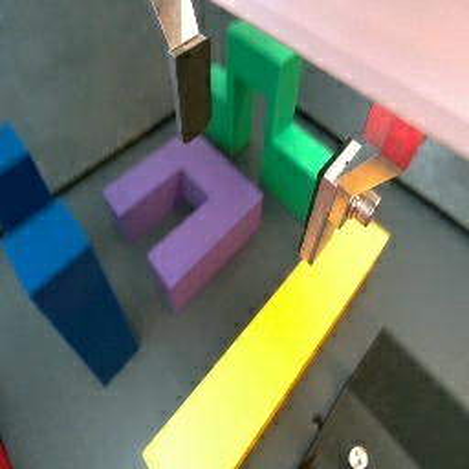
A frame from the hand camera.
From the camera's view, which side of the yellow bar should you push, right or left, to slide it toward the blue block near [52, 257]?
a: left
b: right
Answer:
b
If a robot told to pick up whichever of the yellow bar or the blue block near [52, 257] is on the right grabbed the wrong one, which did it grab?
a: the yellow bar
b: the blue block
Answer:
b
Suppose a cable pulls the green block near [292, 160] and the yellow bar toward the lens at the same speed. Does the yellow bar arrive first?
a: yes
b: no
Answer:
a
